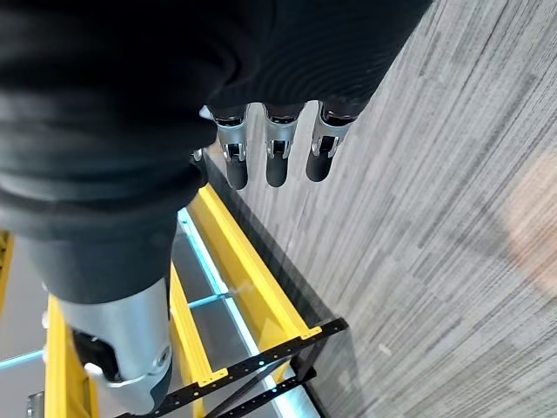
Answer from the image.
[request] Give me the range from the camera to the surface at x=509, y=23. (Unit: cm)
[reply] roughly 41.5 centimeters
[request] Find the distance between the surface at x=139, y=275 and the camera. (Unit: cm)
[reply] roughly 6.2 centimeters
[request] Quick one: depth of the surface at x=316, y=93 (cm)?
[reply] roughly 8.3 centimeters
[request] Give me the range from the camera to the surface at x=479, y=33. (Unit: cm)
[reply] roughly 44.9 centimeters
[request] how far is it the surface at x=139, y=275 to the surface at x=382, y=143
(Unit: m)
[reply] roughly 0.697 meters
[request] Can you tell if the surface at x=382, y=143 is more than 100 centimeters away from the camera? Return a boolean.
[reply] false
